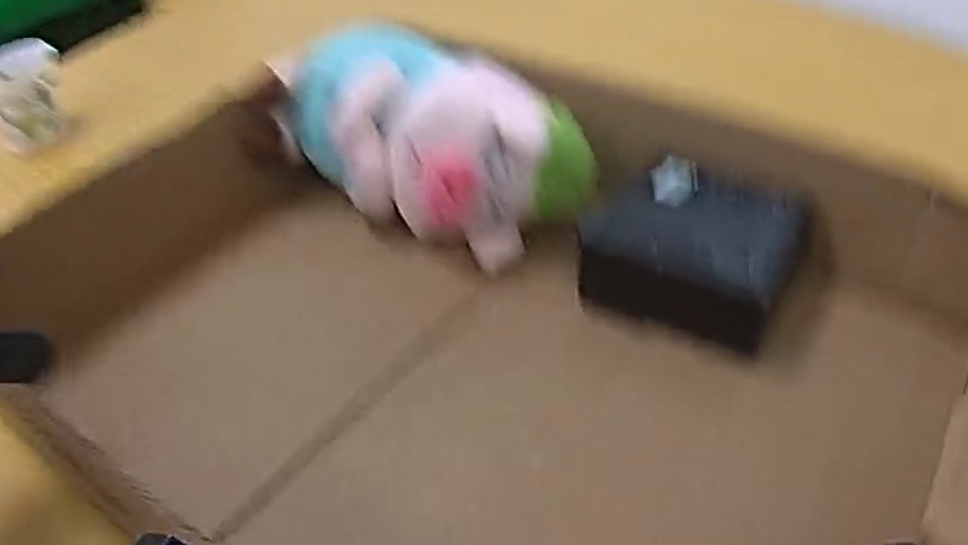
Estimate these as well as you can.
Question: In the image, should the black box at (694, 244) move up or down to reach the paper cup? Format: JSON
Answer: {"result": "up"}

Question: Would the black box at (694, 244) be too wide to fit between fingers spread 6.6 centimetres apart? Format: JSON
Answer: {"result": true}

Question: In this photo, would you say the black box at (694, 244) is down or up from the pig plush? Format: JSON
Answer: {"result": "down"}

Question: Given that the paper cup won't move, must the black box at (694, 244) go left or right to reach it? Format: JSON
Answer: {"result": "left"}

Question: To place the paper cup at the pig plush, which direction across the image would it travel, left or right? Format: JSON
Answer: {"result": "right"}

